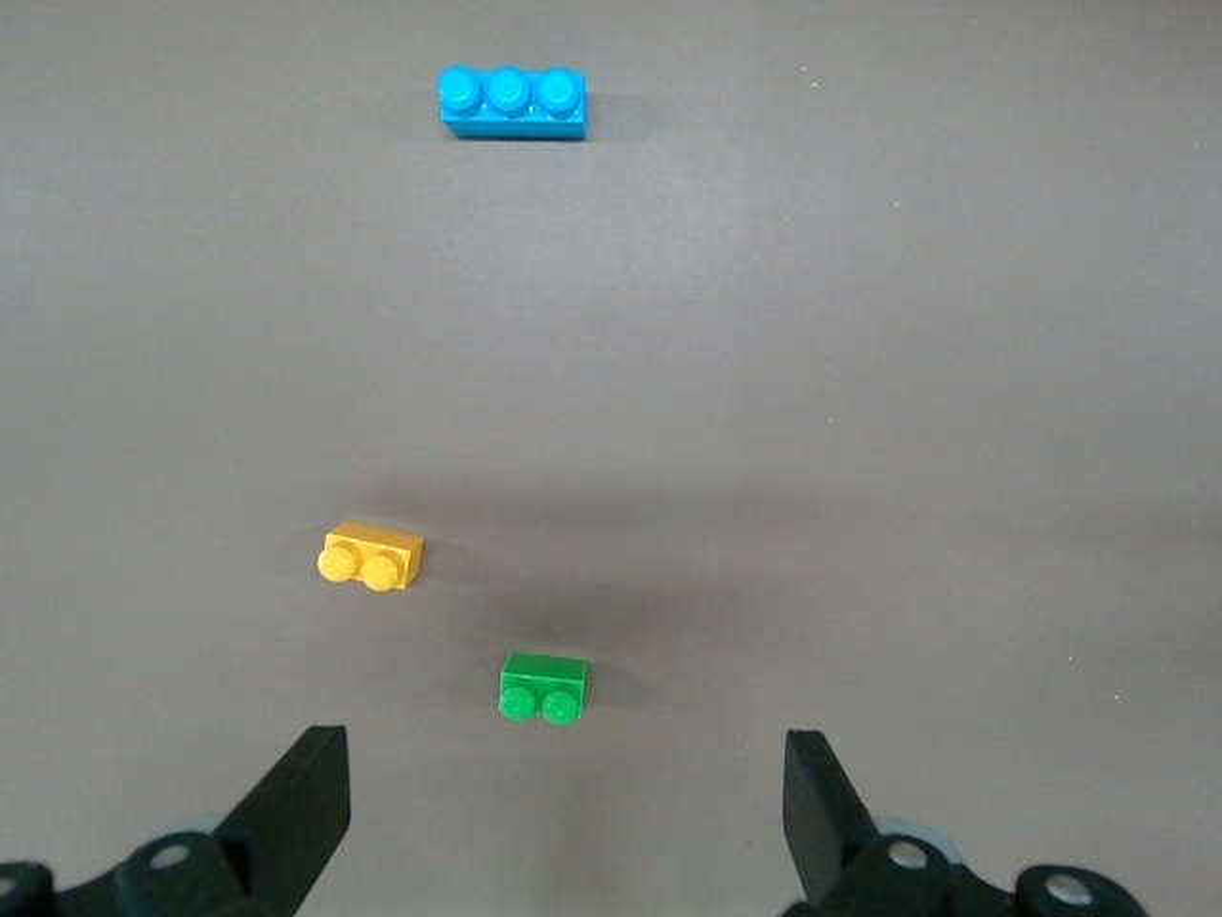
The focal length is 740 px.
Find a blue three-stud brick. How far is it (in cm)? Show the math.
Location: (485, 104)
Edge pixels: (440, 102), (585, 102)
Size in the image = 585 − 440 = 145 px
True size ≈ 9.2 cm
Depth = focal length × true size / size in the image = 740 × 9.2 / 145 = 47.0 cm
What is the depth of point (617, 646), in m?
0.59
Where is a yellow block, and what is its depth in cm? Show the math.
Location: (375, 554)
Edge pixels: (323, 548), (417, 567)
Size in the image = √((417 − 323)² + (567 − 548)²) = 96 px
True size ≈ 6.6 cm
Depth = focal length × true size / size in the image = 740 × 6.6 / 96 = 50.9 cm
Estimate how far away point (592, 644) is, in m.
0.59
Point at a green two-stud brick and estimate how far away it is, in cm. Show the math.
Location: (545, 686)
Edge pixels: (502, 684), (583, 694)
Size in the image = √((583 − 502)² + (694 − 684)²) = 82 px
True size ≈ 6.1 cm
Depth = focal length × true size / size in the image = 740 × 6.1 / 82 = 55.0 cm
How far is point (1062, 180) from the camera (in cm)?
52.4
